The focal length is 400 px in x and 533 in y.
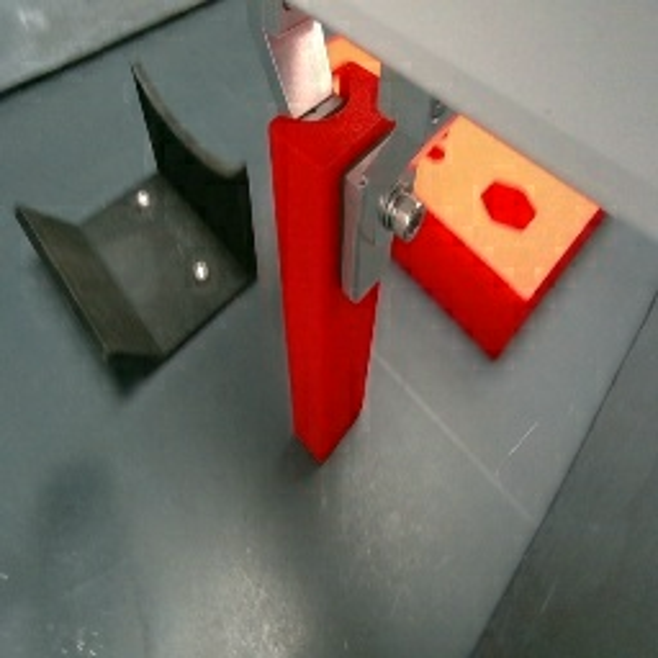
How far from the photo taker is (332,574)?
0.672 ft

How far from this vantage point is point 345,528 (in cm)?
21.5

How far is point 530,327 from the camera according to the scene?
0.913ft

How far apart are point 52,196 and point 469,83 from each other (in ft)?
1.146

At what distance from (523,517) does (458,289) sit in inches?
4.31

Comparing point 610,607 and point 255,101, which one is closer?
point 610,607

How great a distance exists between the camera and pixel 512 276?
232mm

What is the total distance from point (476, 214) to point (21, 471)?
29.1 cm

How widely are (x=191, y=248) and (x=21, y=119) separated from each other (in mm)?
215

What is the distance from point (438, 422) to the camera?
24.4 centimetres

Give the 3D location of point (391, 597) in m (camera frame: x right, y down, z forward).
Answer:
(0.036, 0.102, 0.201)

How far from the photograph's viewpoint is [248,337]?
0.266 meters

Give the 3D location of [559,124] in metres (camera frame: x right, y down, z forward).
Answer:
(0.037, -0.024, 0.061)

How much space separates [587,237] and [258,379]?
26.0 centimetres

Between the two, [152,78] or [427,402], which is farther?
[152,78]

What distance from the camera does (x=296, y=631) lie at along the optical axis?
7.60 inches

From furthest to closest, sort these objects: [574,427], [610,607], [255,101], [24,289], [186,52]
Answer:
[186,52] → [255,101] → [24,289] → [574,427] → [610,607]

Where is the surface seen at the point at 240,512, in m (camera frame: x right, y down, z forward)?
(-0.044, 0.075, 0.217)

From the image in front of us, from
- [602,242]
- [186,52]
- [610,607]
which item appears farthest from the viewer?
[186,52]

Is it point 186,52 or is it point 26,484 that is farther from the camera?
point 186,52

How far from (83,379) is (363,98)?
0.704 feet

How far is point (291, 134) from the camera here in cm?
12.9

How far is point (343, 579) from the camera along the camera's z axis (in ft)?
0.669
